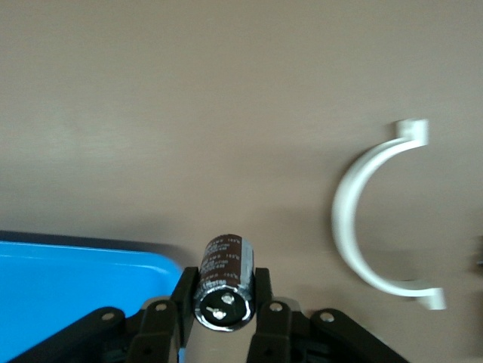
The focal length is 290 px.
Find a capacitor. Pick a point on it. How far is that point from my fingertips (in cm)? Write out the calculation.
Where the fingertips would meet: at (225, 295), depth ≈ 16.4 cm
Capacitor: at (224, 280), depth ≈ 12.9 cm
Forward = object depth − fingertip depth = 12.9 − 16.4 = -3.5 cm
Right of the fingertips ≈ 0.2 cm
Down from the fingertips ≈ -2.0 cm
Straight-line distance = √(forward² + right² + down²) = √((-3.5)² + 0.2² + (-2.0)²) = 4.0 cm
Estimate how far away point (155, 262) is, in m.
0.27
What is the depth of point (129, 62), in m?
0.28
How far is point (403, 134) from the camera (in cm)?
29.4
